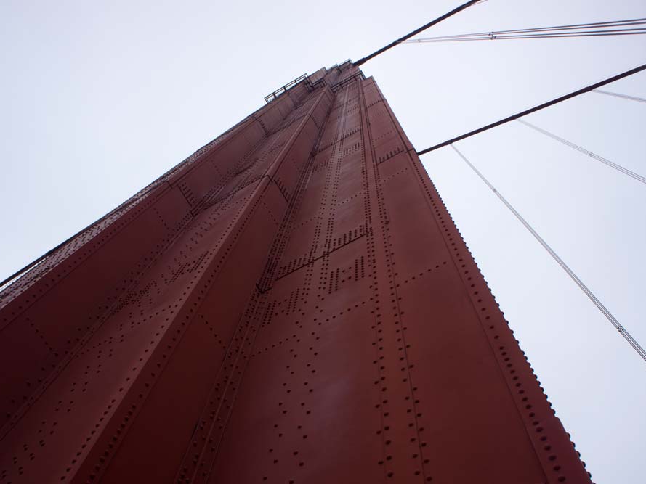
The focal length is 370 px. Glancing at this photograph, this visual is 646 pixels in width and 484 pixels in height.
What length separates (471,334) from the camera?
2.95 metres

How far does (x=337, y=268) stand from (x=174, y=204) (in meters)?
5.07

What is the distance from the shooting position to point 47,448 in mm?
3227

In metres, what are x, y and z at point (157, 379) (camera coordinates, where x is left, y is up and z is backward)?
(1.51, -1.25, -3.31)

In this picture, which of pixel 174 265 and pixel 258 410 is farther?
pixel 174 265

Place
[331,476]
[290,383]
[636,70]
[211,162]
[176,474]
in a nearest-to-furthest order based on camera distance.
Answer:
[331,476], [176,474], [290,383], [636,70], [211,162]

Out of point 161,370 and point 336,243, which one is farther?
point 336,243

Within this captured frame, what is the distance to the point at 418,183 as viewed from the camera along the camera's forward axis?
5898 mm

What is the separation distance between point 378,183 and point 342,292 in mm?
2979

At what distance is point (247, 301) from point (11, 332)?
2796 mm

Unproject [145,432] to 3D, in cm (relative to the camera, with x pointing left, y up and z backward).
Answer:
(147, -158, -302)

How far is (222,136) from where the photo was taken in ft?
47.1

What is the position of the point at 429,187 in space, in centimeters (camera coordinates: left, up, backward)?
(-165, 84, -568)

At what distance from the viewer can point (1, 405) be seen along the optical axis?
4018mm

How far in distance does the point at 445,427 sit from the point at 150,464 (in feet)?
7.71

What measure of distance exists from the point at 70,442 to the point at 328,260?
3.53 m

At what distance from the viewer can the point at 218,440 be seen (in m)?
3.53

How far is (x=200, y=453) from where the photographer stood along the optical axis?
132 inches

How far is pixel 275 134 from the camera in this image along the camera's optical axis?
15.7m

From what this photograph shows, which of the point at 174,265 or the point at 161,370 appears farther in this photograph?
the point at 174,265

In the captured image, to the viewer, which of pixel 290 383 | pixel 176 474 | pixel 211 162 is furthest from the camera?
pixel 211 162

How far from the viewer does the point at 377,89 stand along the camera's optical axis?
60.5ft

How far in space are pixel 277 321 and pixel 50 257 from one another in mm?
5440
